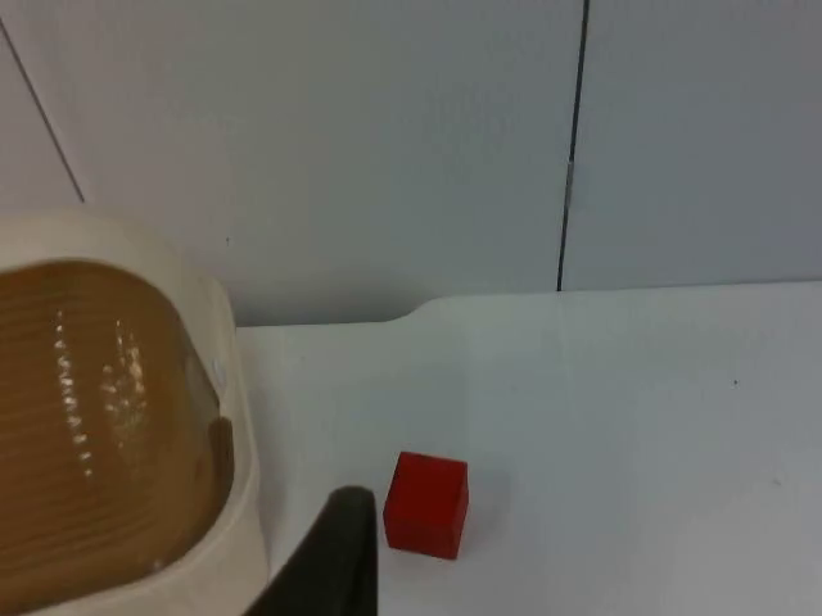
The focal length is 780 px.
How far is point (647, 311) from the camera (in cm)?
70.9
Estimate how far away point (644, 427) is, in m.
0.617
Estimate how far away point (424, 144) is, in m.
0.614
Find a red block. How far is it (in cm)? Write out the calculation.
Pixel: (427, 503)
Edges: (416, 551), (436, 457)
Span in pixels = sqrt((436 - 416)**2 + (551 - 457)**2) = 96 px
Real span ~ 6.7 cm
Distance = focal length * real span / span in pixels = 780 * 6.7 / 96 = 54.4 cm
